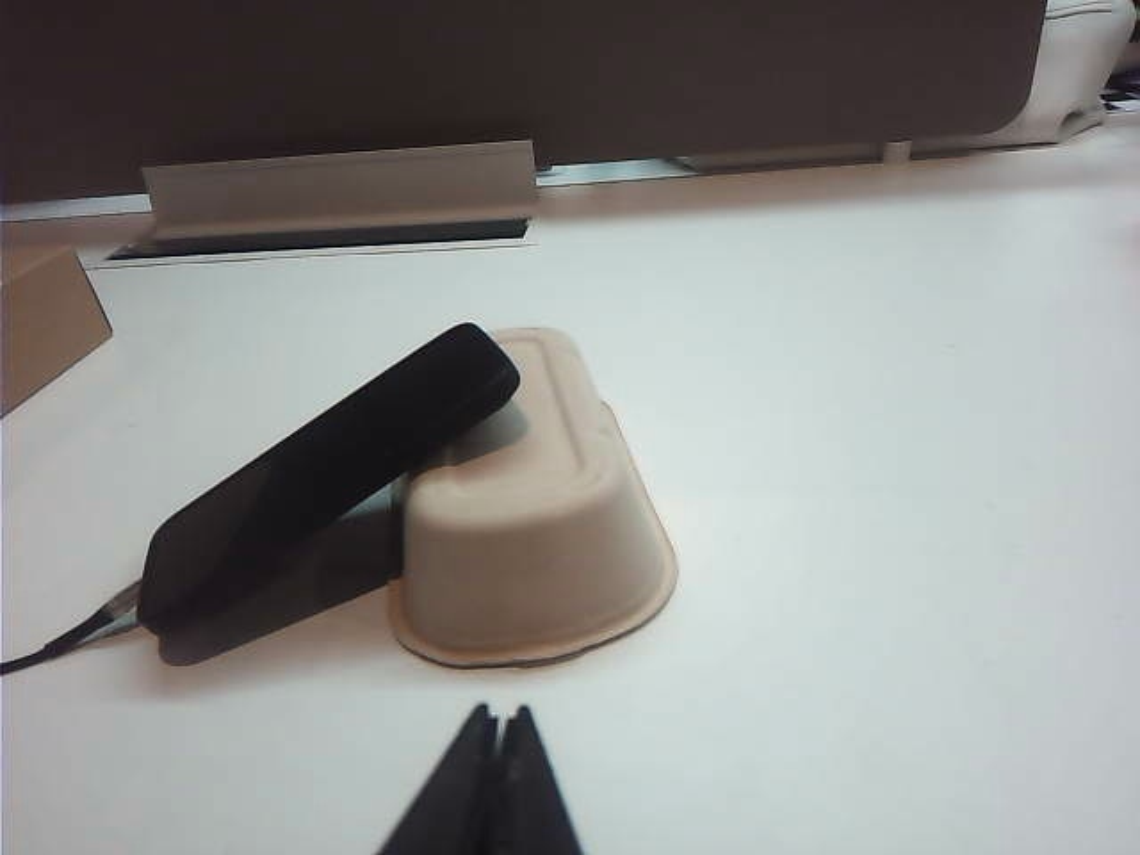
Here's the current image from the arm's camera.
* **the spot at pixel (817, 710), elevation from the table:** 0 inches.
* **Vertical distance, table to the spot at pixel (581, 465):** 2 inches.
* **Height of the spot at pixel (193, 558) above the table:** 1 inch.
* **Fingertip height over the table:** 6 inches.
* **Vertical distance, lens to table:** 9 inches.
